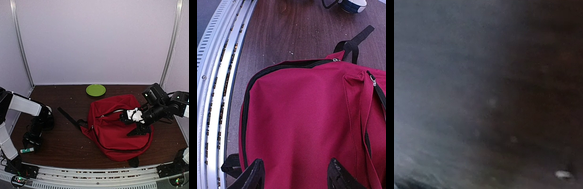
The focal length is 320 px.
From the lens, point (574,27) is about 2.6 cm away.
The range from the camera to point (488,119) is 4.6 cm.
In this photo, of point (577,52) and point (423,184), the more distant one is point (423,184).
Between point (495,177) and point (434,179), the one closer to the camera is point (495,177).
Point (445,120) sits 5.3 cm from the camera.
